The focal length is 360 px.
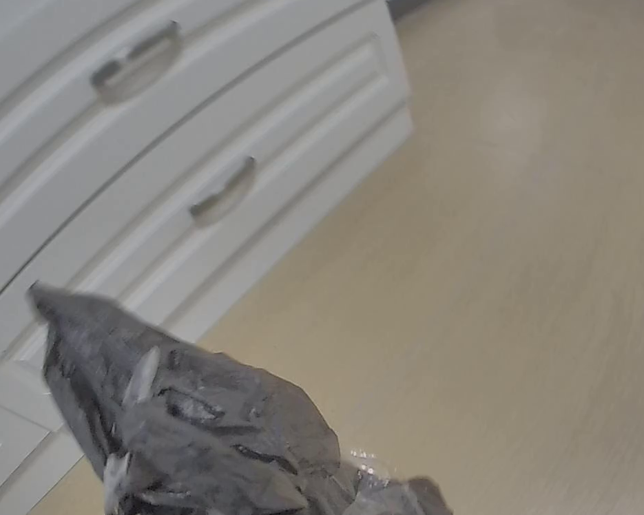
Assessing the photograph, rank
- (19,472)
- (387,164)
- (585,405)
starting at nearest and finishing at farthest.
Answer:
(585,405), (19,472), (387,164)

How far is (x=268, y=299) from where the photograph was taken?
1.712ft

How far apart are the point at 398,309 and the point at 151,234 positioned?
31.2 centimetres

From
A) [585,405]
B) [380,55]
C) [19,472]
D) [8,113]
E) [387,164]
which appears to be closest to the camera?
[8,113]

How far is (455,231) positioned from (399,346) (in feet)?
0.63

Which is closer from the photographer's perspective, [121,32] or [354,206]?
[121,32]

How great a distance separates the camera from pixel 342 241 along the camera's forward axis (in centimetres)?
55.4

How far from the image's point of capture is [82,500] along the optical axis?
366 millimetres

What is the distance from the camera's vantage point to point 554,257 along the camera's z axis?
41.4 cm

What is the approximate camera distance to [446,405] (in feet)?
1.11

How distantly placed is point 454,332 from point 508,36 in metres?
1.00

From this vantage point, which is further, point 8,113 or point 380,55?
point 380,55

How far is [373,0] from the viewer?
498 mm

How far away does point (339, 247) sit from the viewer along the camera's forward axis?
0.55 meters

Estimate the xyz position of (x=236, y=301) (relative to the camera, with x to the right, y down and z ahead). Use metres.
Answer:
(-0.129, 0.065, 0.531)

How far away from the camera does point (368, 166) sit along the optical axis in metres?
0.63

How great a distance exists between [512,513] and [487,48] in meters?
1.08

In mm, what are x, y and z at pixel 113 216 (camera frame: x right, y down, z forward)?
(-226, -50, 353)

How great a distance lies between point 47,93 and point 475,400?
513 millimetres

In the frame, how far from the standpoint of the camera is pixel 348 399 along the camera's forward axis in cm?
37.6

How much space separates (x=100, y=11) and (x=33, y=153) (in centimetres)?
15.4

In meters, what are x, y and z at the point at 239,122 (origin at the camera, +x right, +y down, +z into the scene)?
(-0.097, -0.167, 0.423)

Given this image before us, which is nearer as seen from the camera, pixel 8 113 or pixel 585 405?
pixel 8 113
